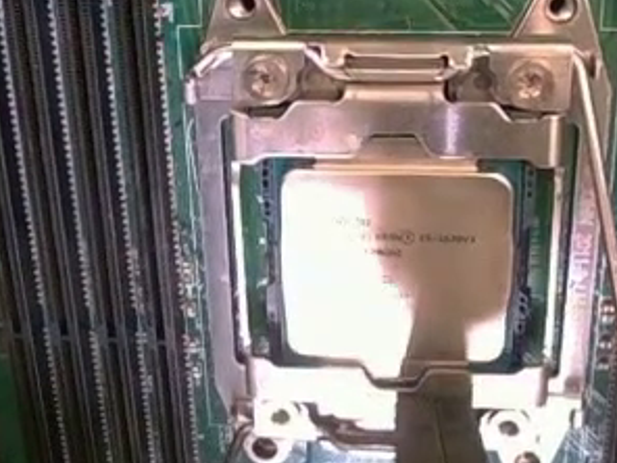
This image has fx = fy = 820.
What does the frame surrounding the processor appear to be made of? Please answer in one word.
Metal
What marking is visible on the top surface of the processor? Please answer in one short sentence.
Small lines of dark text are marked on it and appear upside down.
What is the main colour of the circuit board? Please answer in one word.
Green
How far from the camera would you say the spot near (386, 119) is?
That's 14.3 cm.
